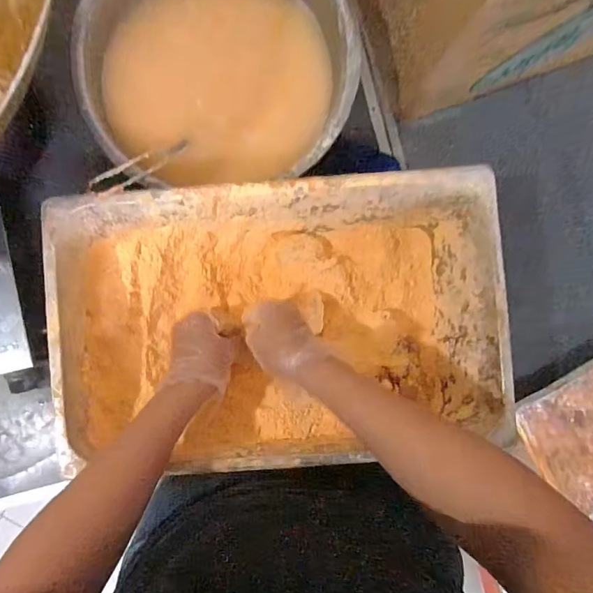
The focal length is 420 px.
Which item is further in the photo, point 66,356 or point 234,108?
point 234,108

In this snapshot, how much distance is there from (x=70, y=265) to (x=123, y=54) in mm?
265

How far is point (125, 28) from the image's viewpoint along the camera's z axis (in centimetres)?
55.0

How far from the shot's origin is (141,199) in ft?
1.626

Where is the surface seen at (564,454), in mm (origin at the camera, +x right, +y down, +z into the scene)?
(380, 234, 635)

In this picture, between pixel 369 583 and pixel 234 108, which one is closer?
pixel 369 583

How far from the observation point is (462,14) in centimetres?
52.6

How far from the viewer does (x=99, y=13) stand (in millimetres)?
531

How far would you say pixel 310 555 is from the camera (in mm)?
397

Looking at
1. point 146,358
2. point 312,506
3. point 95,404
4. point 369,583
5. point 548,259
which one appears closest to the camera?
point 369,583

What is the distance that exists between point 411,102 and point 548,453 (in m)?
0.528

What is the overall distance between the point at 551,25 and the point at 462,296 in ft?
1.023

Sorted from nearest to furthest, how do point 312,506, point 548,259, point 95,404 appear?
point 312,506 < point 95,404 < point 548,259

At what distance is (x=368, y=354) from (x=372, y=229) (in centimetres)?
17.5

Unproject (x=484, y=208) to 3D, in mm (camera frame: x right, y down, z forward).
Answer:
(211, -94, 546)

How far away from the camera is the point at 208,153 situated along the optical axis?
0.572m

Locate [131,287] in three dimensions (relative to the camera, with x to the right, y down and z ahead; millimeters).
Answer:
(-226, -9, 557)

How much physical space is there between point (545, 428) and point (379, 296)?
30.4cm

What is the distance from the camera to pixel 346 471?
441 millimetres

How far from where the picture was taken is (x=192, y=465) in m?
0.442

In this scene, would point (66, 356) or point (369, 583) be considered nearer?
point (369, 583)

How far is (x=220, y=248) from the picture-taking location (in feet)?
2.010

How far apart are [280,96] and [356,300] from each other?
0.287m
